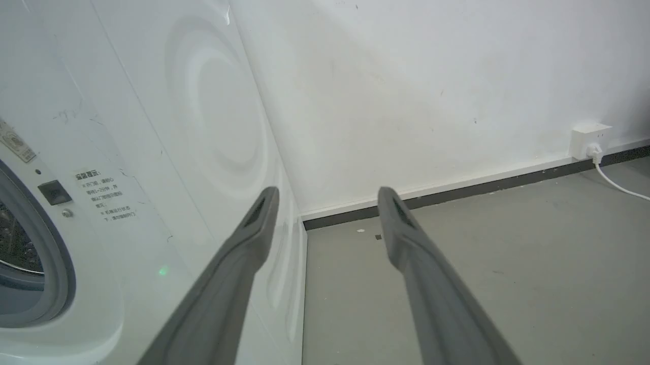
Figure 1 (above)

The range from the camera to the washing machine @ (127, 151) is 192 millimetres.
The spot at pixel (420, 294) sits 69 millimetres from the camera.
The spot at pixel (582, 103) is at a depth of 688 millimetres.
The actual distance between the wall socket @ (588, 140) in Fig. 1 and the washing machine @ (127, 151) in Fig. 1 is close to 1061 millimetres.
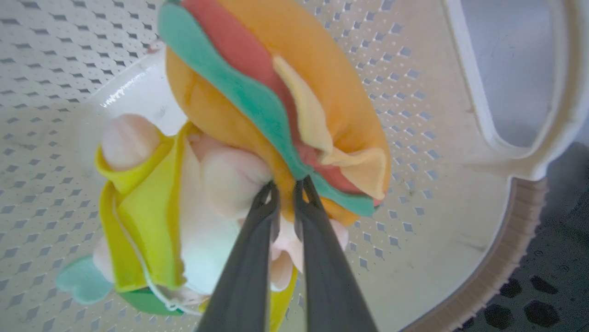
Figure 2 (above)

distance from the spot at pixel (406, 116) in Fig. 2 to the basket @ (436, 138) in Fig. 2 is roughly 23 millimetres
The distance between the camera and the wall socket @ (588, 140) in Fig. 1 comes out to 691 millimetres.
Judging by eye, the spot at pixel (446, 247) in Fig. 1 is 665 millimetres from the camera.
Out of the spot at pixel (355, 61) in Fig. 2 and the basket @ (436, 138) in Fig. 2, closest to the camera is the basket @ (436, 138) in Fig. 2.
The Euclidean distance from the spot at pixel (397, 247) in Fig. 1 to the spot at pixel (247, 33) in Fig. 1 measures 667 millimetres.
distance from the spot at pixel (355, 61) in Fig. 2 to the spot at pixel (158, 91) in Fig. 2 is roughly 176 millimetres
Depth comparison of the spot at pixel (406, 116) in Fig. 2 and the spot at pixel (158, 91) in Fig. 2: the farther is the spot at pixel (158, 91) in Fig. 2.
